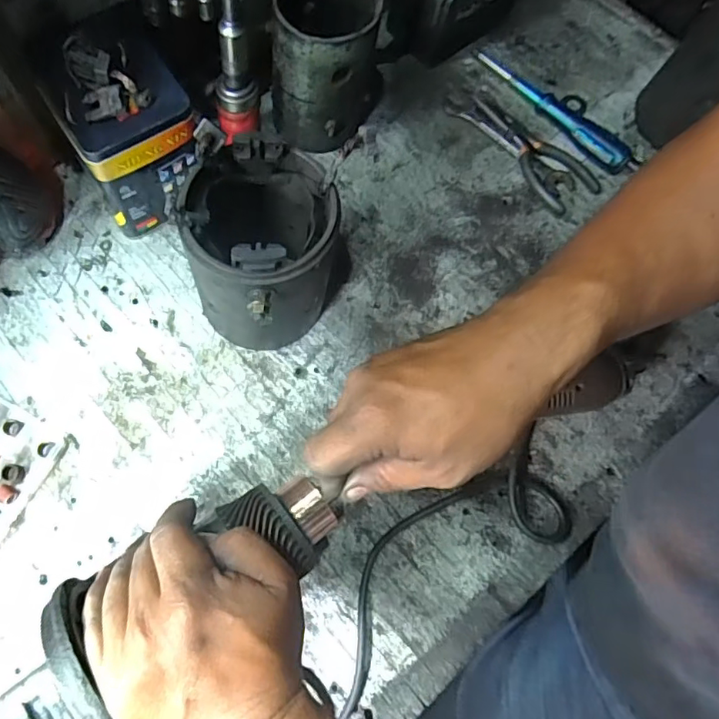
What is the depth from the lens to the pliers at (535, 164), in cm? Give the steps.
Edge pixels: (454, 103), (566, 215)
Real size parallel to the image plane ≈ 15.9 cm
Size in the image = √((566 - 454)² + (215 - 103)²) = 158 px
Focal length ≈ 550 px
Distance from the camera = focal length · real size / size in the image = 550 · 15.9 / 158 = 55.3 cm
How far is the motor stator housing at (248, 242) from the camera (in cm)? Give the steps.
Edge pixels: (257, 134), (257, 350)
Real size parallel to the image plane ≈ 17.1 cm
Size in the image = 350 - 134 = 216 px
Distance from the camera = focal length · real size / size in the image = 550 · 17.1 / 216 = 43.5 cm
